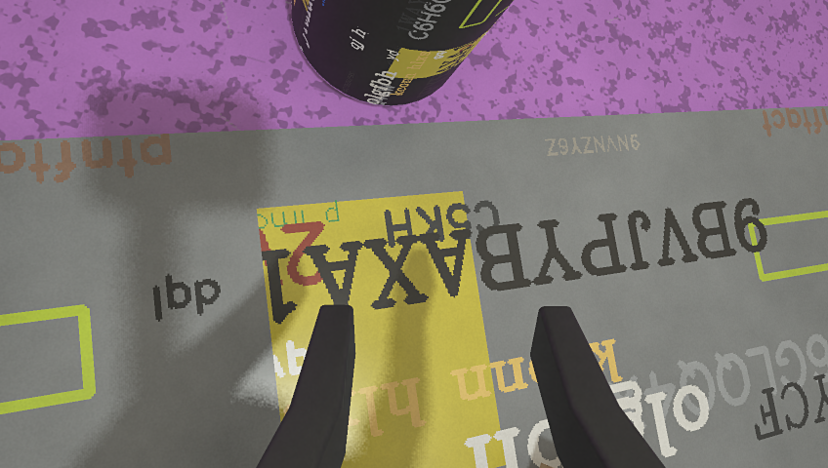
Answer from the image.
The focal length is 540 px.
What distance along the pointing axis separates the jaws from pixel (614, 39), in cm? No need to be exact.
16 cm
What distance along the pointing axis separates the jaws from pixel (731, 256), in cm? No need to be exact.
11 cm
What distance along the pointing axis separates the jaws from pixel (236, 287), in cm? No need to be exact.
5 cm
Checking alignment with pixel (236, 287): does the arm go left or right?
left
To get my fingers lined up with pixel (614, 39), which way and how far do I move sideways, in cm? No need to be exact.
right 9 cm
